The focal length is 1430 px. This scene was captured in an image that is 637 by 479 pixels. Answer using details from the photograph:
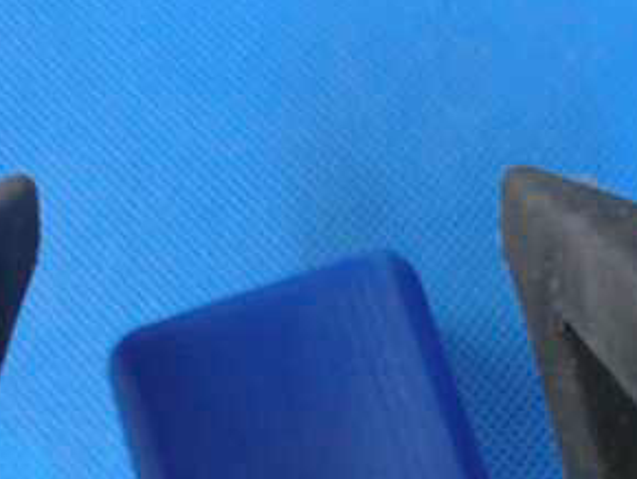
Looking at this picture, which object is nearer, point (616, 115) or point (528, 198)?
point (528, 198)

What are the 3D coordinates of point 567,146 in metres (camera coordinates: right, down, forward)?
(0.037, -0.014, 0.211)

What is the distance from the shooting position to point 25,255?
0.15m

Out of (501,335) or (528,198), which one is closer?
(528,198)

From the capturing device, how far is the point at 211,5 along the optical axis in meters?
0.22

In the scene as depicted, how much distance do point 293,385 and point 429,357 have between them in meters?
0.02

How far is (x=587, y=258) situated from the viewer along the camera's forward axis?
133 millimetres

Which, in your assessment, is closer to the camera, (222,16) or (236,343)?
(236,343)

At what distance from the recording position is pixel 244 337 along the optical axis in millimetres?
167

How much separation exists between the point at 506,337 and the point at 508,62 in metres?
0.04

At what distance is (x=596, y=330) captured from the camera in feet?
0.42

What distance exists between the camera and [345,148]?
21.4cm

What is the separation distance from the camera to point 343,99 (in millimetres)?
216

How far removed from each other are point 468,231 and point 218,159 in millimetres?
39

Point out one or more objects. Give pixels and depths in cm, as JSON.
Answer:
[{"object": "small dark-blue cube", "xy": [308, 433], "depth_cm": 16.4}]

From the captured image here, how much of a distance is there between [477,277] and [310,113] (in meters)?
0.04

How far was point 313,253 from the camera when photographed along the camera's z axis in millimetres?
211

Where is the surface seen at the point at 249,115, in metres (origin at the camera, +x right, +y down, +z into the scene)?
(-0.011, -0.019, 0.216)
